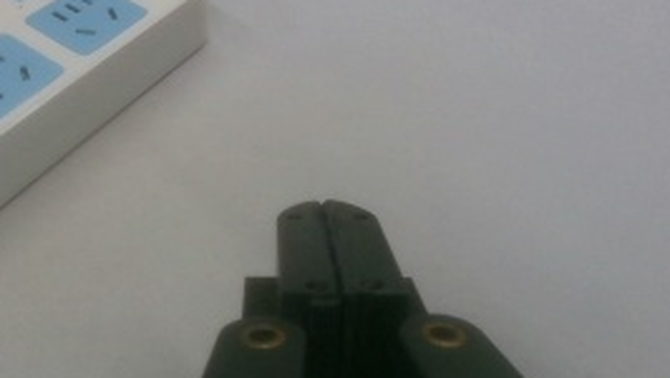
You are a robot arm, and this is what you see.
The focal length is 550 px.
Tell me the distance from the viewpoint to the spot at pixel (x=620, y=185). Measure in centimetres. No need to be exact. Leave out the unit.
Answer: 23
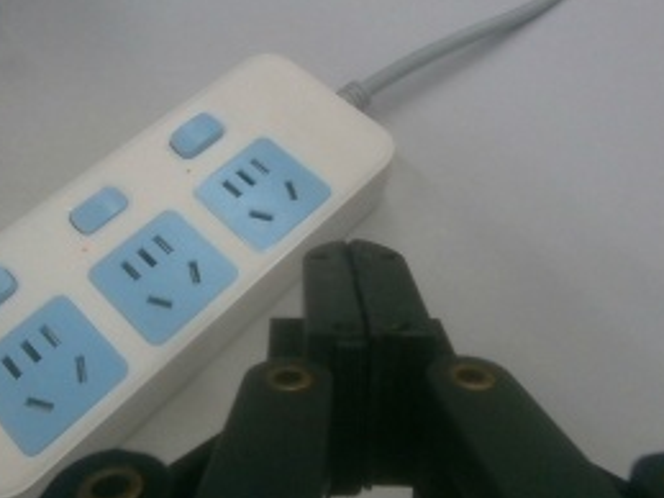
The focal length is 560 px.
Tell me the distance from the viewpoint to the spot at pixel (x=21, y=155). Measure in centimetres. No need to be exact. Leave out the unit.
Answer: 22
